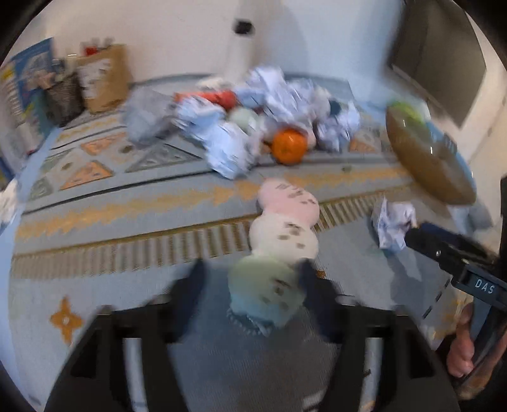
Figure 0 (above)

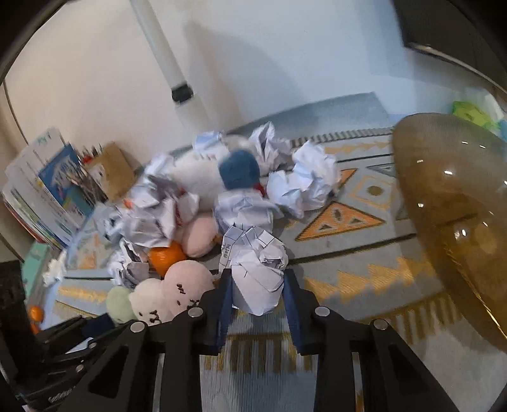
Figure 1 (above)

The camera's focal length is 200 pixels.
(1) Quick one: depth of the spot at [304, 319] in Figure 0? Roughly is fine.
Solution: 125 mm from the camera.
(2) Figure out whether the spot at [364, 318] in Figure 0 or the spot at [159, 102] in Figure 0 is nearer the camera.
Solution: The spot at [364, 318] in Figure 0, by the look of it.
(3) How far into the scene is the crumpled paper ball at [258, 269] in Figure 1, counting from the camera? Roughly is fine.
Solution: The camera is 112 mm from the crumpled paper ball at [258, 269] in Figure 1.
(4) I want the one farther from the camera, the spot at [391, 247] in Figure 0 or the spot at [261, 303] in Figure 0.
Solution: It would be the spot at [391, 247] in Figure 0.
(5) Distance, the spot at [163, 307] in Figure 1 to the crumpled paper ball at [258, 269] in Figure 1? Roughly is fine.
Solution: Around 74 mm, point to point.
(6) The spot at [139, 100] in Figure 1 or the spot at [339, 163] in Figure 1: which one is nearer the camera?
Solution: The closer one is the spot at [339, 163] in Figure 1.
